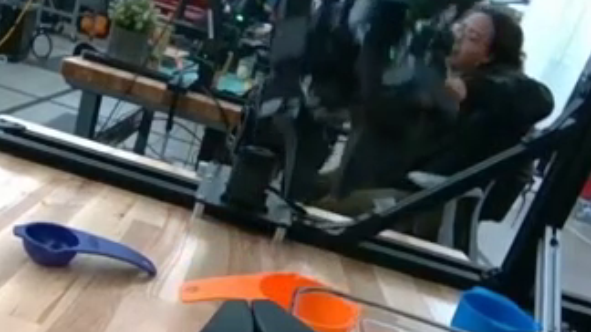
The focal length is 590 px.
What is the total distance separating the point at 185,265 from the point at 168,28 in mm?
1655

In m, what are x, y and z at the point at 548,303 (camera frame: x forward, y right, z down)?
(0.733, 0.293, 0.164)

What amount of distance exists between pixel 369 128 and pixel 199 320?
0.694 feet

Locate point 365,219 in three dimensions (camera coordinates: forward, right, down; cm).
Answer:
(77.6, 8.7, 7.0)

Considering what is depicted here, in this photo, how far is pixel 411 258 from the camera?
799mm

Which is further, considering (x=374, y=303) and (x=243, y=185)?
(x=243, y=185)

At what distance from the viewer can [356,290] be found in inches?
26.71

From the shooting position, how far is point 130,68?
1874 millimetres

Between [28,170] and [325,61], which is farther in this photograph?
[28,170]

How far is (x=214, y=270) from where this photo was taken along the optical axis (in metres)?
0.599

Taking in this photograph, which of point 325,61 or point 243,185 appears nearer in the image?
point 325,61

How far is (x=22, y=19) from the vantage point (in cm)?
517.9

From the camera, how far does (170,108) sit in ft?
5.794

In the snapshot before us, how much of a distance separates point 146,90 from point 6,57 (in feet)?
14.039

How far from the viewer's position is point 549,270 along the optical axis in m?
0.756

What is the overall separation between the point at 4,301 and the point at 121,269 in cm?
13.3

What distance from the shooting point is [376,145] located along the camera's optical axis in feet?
1.593
